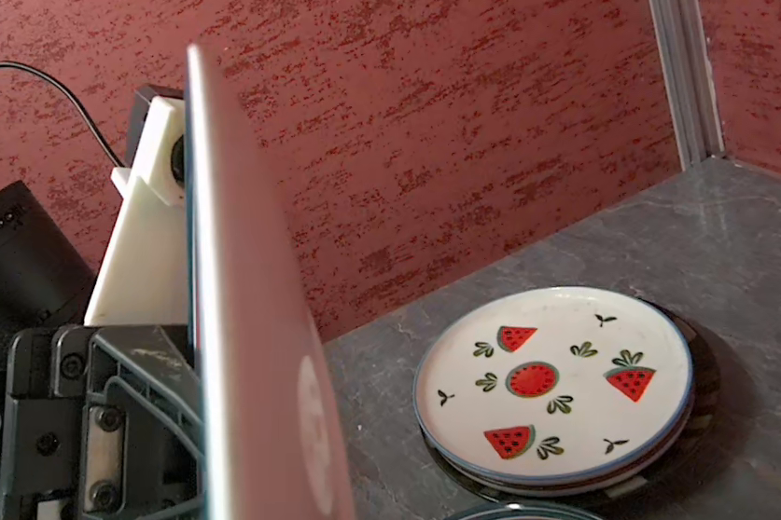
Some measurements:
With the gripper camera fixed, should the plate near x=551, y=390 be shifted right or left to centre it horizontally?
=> left
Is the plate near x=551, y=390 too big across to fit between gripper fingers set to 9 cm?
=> yes
